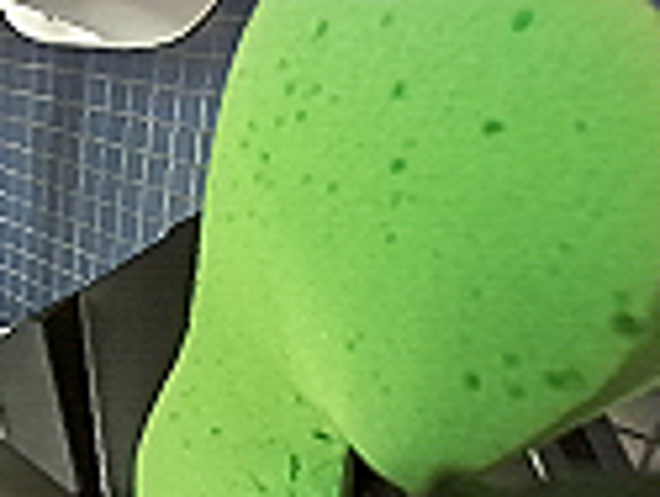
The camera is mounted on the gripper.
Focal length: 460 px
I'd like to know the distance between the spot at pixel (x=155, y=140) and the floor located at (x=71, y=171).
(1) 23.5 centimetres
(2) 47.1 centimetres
1

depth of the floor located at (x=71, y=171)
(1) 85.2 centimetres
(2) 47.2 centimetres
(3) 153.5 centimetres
1

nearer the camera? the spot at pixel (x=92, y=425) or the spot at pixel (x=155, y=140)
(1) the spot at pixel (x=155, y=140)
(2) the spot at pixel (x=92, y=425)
2

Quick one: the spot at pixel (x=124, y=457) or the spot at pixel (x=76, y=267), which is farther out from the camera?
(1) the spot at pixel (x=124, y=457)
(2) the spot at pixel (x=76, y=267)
2

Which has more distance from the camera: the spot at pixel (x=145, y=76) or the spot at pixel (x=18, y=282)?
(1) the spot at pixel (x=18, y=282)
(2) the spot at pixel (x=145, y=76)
1

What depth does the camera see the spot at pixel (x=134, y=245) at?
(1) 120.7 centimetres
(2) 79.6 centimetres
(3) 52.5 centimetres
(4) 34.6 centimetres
2

